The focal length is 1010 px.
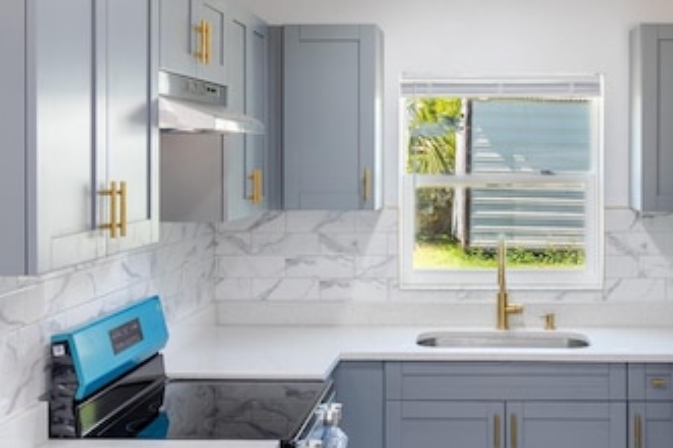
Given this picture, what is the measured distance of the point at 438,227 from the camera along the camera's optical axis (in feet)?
15.0

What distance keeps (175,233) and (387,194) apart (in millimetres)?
971

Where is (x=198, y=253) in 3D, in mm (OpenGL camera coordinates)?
(-578, -123, -4338)

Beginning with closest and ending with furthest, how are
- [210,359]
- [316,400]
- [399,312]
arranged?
[316,400] < [210,359] < [399,312]

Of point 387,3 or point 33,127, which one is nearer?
point 33,127

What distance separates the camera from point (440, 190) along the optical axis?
457 centimetres

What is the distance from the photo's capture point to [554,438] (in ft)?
12.6

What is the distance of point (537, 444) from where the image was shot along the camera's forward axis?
3.84 meters

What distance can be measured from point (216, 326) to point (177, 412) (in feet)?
4.64

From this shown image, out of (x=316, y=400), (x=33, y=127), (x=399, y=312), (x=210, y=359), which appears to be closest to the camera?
(x=33, y=127)

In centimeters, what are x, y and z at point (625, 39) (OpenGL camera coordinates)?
(125, 80, -430)

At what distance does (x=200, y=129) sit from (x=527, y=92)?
2.01m

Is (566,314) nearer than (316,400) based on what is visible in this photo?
No

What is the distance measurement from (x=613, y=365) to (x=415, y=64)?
1561 mm

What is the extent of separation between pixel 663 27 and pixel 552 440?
1720mm

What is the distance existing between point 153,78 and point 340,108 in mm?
1593

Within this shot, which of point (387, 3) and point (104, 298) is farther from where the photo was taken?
point (387, 3)

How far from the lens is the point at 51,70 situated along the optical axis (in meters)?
2.07

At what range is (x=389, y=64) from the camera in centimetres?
445

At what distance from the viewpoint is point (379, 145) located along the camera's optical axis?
4256 mm

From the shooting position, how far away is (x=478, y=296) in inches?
175

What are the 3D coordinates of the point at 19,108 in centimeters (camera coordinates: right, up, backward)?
(-61, 22, -201)

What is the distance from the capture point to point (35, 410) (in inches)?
109
